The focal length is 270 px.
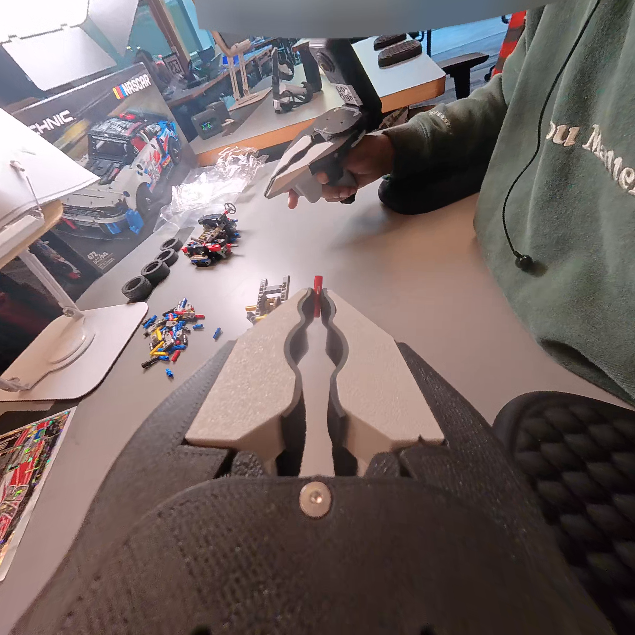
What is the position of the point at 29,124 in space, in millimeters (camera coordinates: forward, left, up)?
(443, 479, 322)

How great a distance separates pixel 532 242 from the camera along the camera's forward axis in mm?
235

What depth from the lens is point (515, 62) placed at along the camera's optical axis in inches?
12.76

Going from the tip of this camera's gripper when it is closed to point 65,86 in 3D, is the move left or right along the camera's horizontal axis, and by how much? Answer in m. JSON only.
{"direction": "left", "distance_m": 0.481}

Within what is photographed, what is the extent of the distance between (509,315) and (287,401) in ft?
0.875

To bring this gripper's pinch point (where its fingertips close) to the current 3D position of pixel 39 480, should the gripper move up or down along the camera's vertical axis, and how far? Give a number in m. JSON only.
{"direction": "down", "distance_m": 0.187}

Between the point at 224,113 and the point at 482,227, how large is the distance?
94.7 centimetres

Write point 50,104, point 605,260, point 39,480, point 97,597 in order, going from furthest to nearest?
1. point 50,104
2. point 39,480
3. point 605,260
4. point 97,597

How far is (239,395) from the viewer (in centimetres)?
7.5

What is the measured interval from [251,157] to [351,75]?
1.313ft

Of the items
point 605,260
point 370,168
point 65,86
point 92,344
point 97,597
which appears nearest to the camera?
point 97,597

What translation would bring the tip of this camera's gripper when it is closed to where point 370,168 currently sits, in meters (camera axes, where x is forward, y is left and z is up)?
(0.232, -0.076, 0.200)

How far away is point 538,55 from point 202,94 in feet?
9.633

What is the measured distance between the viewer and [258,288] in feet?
1.284

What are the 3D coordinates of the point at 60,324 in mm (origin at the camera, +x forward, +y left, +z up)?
(467, 450, -12)

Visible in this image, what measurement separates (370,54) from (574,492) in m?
1.390

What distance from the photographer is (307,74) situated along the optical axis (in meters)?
0.802

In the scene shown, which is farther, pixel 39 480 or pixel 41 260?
pixel 41 260

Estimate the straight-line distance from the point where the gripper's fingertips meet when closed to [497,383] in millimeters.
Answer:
178

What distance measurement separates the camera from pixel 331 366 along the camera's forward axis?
274 millimetres

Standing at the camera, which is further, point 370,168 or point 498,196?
point 370,168

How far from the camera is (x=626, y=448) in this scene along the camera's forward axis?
160 millimetres

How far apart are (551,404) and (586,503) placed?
57 millimetres

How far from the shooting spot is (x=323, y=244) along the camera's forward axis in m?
0.417

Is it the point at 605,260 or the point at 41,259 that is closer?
the point at 605,260

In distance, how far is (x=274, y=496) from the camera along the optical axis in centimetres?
5.1

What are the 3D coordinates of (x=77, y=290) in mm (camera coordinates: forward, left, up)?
(572, 516, 59)
